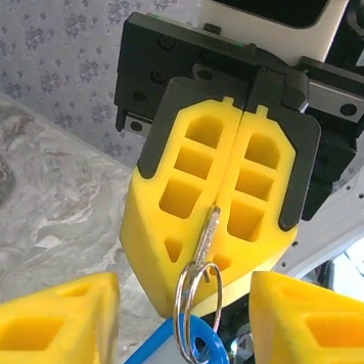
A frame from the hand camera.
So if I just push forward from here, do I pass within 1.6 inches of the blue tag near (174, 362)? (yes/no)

Yes

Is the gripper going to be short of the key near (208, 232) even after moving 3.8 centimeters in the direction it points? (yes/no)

No

